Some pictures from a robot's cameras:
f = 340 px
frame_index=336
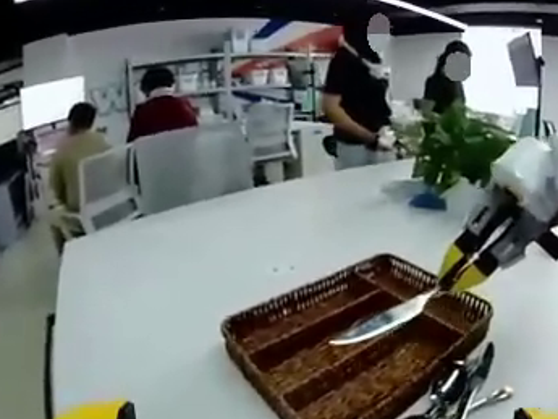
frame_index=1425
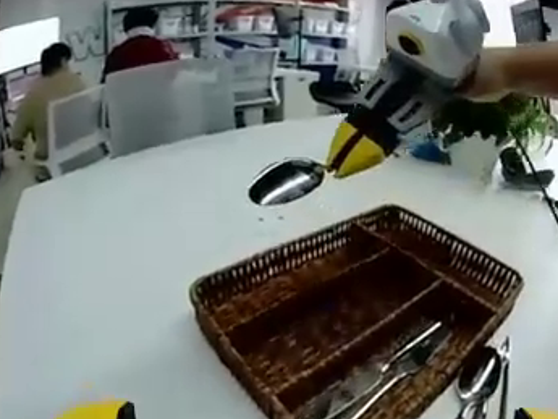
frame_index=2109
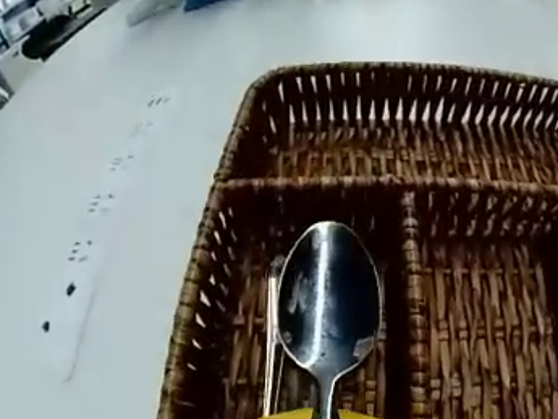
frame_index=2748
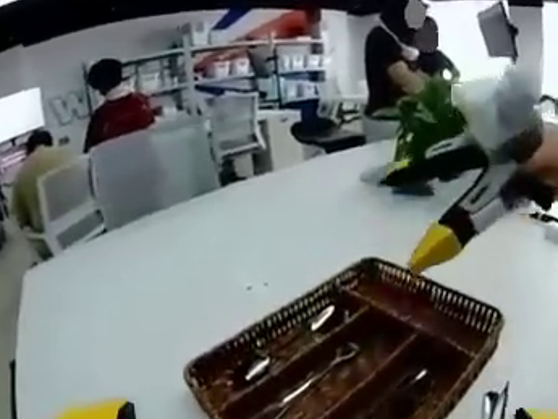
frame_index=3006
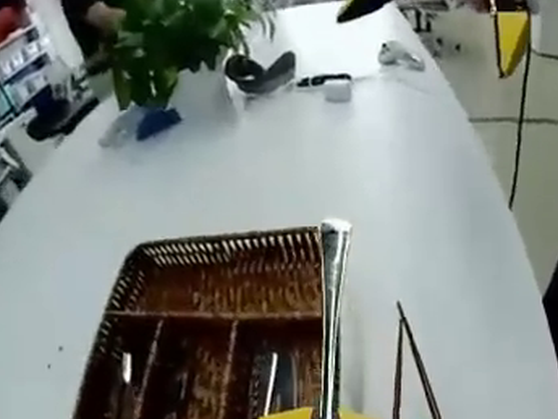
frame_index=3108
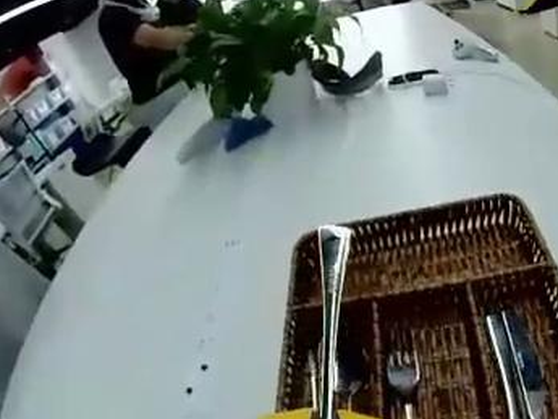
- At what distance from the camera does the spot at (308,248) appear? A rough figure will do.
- Around 0.4 m.
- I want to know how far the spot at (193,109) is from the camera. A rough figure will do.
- Around 1.2 m.
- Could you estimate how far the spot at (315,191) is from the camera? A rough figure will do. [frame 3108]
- Around 0.5 m.
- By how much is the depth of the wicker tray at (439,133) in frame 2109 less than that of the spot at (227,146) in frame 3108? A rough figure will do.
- 0.6 m.
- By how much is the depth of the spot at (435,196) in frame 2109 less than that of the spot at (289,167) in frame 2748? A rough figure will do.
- 1.1 m.
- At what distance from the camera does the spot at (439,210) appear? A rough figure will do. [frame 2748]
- Around 0.8 m.
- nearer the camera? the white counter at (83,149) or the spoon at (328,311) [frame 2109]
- The spoon.
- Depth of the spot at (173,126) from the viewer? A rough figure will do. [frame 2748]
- Around 1.2 m.
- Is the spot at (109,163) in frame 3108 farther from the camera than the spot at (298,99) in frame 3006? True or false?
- True.
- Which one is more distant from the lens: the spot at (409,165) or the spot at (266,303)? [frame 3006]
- The spot at (409,165).
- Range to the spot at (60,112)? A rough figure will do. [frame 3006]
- Around 1.6 m.
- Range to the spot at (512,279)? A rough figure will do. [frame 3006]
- Around 0.3 m.
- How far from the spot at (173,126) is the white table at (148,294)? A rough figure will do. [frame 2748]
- Around 0.7 m.
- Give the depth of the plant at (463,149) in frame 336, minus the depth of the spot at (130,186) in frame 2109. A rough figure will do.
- 0.5 m.
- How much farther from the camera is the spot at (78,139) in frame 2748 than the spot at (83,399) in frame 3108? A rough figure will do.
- 3.5 m.
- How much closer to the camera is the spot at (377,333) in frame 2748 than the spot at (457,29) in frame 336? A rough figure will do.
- 4.7 m.
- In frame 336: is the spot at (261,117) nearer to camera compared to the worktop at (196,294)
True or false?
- False.
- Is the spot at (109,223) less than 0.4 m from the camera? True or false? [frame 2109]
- True.
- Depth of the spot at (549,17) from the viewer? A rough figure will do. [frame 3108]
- Around 2.2 m.
